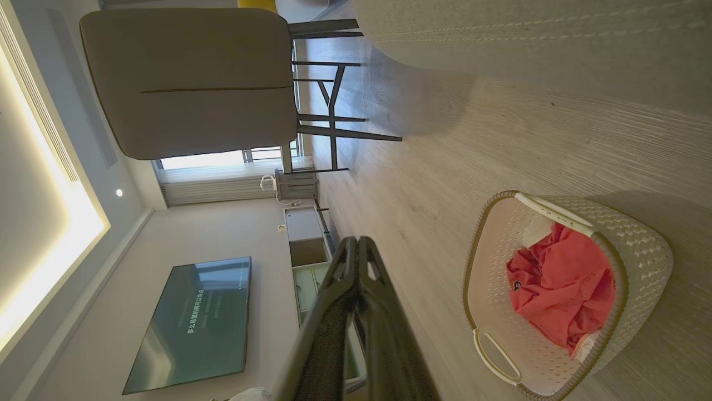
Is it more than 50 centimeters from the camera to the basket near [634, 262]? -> No.
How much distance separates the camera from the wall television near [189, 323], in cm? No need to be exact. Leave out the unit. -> 205
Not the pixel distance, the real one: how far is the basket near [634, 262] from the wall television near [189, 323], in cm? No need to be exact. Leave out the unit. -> 252
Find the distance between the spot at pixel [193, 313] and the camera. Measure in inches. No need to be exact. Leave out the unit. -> 84
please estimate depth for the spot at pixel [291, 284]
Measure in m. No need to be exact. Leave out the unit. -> 2.41
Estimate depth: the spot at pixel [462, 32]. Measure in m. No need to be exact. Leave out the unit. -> 0.22
